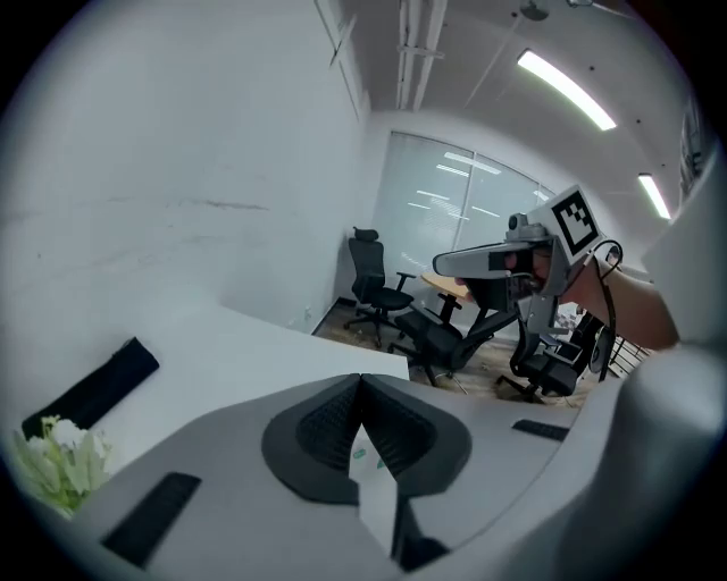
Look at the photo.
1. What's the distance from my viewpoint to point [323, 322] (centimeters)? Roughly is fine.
Point [323, 322] has a depth from the camera of 189 centimeters.
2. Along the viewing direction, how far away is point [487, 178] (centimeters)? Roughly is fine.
The distance from the camera to point [487, 178] is 159 centimeters.
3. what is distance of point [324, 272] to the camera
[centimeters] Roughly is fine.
From the lens, point [324, 272] is about 153 centimeters away.
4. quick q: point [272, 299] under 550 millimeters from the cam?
no
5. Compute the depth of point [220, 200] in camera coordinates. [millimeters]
Measured from the camera, point [220, 200] is 374 millimeters away.
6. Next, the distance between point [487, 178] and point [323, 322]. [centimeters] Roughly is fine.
A string stretched from point [487, 178] to point [323, 322] would measure 265 centimeters.
